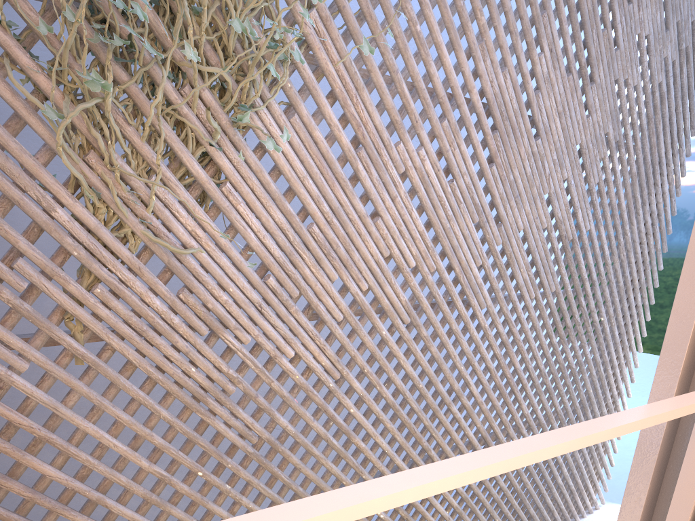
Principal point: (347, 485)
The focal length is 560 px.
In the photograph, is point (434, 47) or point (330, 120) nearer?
point (330, 120)

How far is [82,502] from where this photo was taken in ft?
10.1

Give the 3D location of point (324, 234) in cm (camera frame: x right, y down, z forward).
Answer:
(-8, -85, 190)

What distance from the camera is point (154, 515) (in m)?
3.36

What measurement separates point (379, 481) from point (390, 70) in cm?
212

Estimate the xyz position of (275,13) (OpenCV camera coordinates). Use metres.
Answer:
(-0.20, -1.30, 1.54)

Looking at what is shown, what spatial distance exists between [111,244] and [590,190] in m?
2.56

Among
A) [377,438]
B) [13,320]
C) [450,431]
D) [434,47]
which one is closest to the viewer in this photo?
[13,320]

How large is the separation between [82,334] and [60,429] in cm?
158

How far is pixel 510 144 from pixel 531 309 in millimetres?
789

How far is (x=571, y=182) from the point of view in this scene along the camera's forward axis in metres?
2.76

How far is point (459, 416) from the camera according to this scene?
2.76 meters

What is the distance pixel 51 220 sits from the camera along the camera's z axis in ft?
4.42

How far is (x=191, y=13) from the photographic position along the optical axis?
4.53ft

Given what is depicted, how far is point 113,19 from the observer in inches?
51.2

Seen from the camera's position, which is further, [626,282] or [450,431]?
[626,282]

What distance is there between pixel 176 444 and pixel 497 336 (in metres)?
1.89

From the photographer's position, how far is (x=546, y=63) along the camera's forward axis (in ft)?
7.76

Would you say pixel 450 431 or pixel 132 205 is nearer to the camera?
pixel 132 205

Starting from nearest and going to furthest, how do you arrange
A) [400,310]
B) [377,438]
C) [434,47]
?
[400,310] < [377,438] < [434,47]

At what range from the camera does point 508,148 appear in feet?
7.76

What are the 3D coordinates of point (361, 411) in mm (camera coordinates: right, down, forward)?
(100, -529, 4019)

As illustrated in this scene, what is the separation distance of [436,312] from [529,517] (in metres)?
1.89
